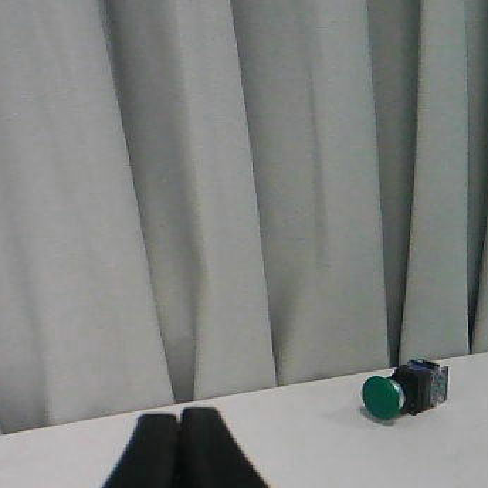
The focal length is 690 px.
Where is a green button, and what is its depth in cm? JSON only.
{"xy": [382, 393], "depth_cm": 58.3}
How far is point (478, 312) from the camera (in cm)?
69.6
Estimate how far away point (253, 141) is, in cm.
62.4
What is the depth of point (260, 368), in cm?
67.8
